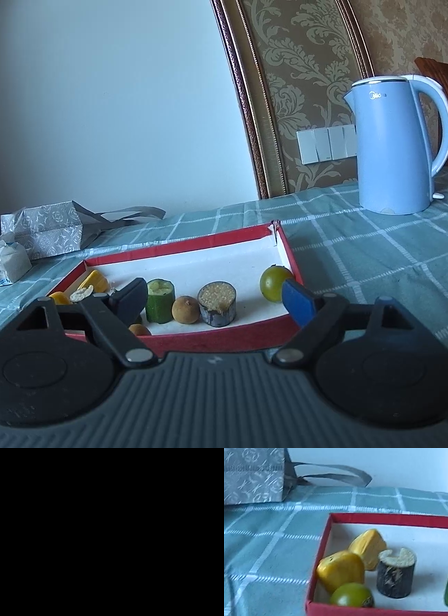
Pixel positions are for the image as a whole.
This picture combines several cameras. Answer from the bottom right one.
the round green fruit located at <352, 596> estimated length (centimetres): 3
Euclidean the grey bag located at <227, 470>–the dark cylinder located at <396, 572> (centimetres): 38
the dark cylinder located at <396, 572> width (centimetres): 3
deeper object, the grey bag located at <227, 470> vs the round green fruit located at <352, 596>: grey bag
